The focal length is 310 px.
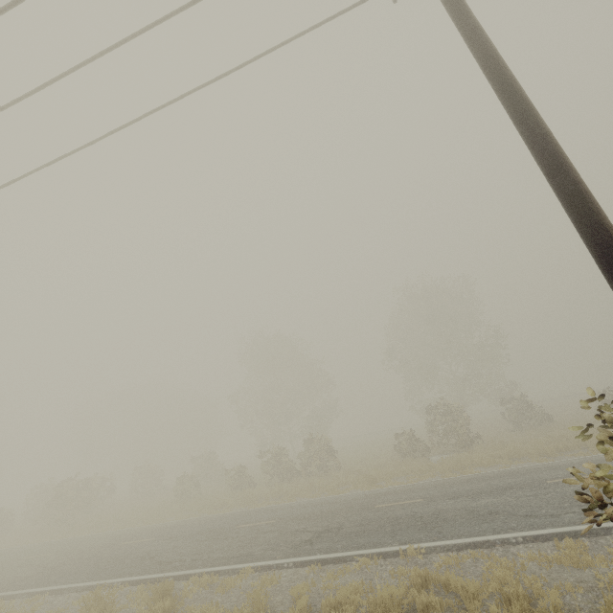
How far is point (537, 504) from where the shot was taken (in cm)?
866

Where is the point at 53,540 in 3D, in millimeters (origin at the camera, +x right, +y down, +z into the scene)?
(-15563, 14386, 18828)

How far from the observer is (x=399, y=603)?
560cm

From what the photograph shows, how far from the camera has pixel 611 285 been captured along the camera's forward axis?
3.02 metres

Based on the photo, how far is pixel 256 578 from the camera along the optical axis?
823cm

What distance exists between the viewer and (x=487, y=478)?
1234cm

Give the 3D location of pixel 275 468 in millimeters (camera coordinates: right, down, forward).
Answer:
(-2330, 12150, 22938)

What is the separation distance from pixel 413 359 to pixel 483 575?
34.3m

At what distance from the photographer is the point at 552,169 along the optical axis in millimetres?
3402

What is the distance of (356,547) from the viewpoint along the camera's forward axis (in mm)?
8492

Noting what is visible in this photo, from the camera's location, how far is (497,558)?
6664mm

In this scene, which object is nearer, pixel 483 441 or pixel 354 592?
pixel 354 592

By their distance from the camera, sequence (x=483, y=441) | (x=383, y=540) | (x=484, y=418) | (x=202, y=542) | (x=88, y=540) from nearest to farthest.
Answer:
(x=383, y=540) < (x=202, y=542) < (x=88, y=540) < (x=483, y=441) < (x=484, y=418)

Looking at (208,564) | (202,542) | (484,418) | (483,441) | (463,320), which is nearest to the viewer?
(208,564)

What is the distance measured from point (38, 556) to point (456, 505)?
63.6ft

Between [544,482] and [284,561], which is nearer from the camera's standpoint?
[284,561]

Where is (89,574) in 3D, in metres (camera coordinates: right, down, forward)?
(-7.70, 9.50, 10.88)

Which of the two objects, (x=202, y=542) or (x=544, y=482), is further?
(x=202, y=542)

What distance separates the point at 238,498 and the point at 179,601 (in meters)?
12.7
